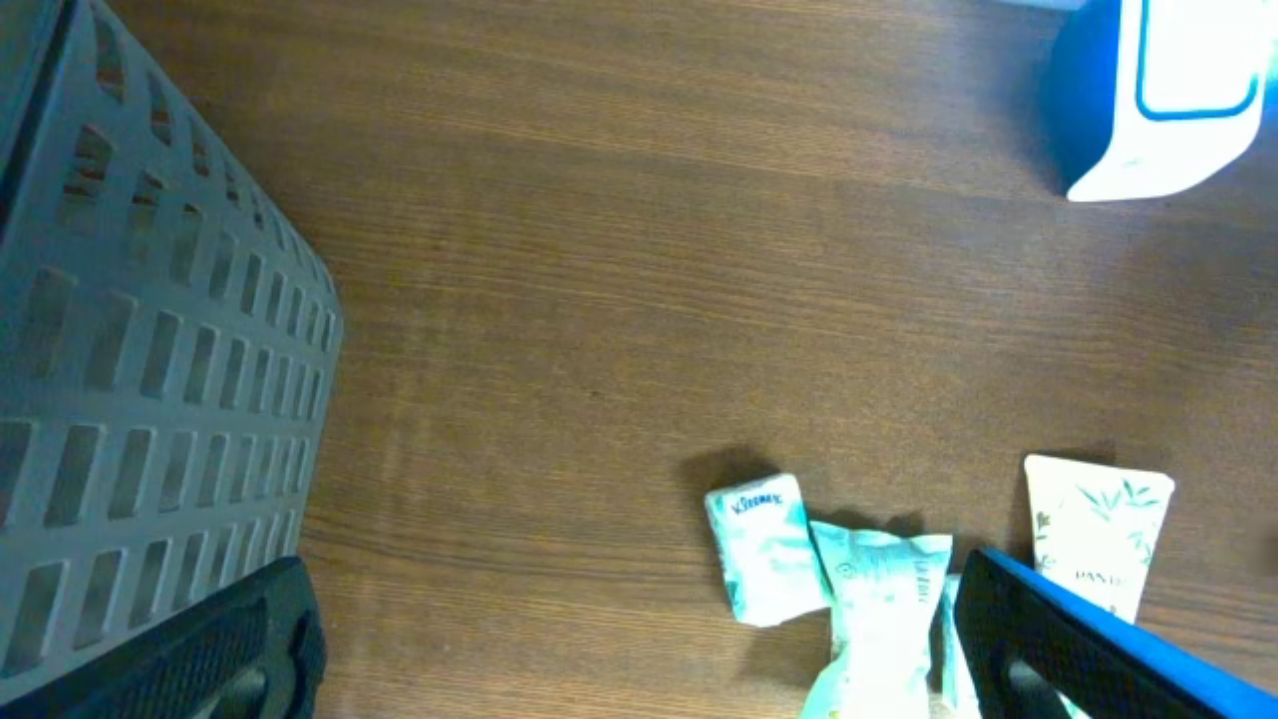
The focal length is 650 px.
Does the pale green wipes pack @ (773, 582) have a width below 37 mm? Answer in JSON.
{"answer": false}
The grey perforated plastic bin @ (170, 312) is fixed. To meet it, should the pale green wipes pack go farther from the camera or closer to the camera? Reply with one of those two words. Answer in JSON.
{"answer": "closer"}
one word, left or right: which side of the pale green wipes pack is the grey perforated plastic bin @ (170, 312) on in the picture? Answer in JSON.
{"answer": "left"}
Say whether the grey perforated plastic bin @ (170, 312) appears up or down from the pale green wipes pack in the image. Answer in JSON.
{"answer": "up"}
